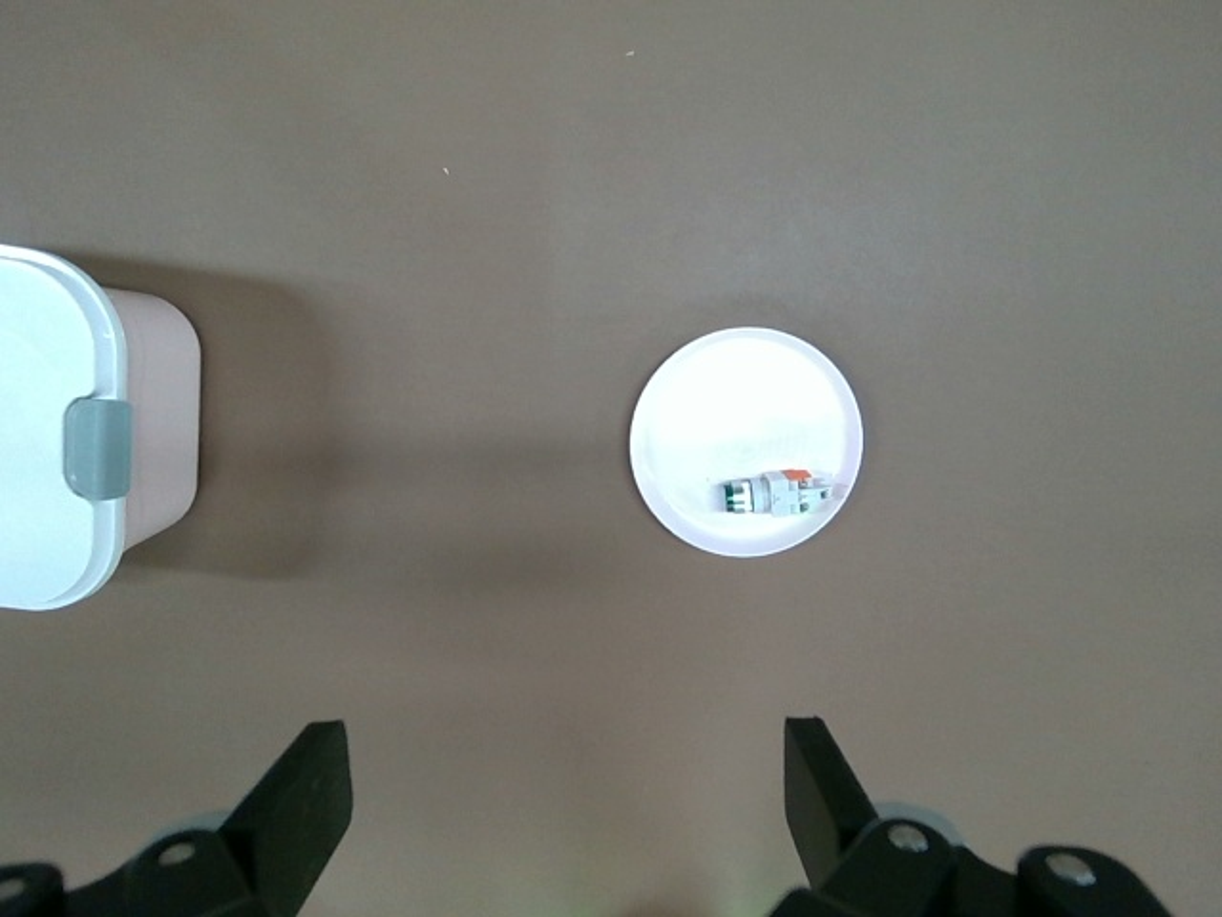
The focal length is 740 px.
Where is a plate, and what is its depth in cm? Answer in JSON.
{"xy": [745, 402], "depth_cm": 59.8}
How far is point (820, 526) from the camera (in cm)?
59.6
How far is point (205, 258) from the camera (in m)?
0.60
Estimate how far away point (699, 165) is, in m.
0.57
